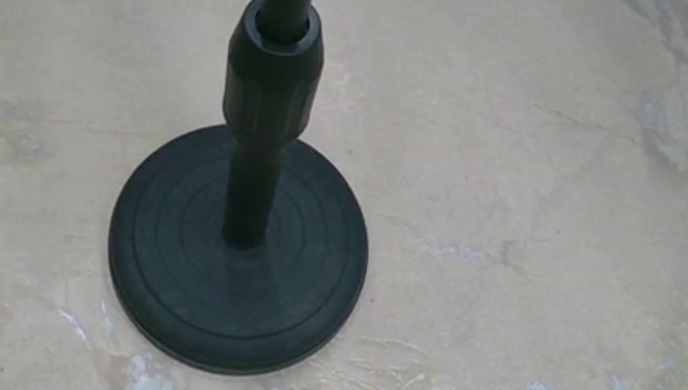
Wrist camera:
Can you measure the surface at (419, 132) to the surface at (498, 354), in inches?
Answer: 4.3 inches
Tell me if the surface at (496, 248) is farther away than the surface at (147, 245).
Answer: yes
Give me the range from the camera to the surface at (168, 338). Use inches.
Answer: 10.6 inches
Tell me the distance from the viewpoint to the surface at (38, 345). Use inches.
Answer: 10.6 inches
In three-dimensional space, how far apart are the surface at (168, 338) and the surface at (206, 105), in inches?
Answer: 4.5 inches
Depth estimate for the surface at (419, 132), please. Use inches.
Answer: 13.7 inches
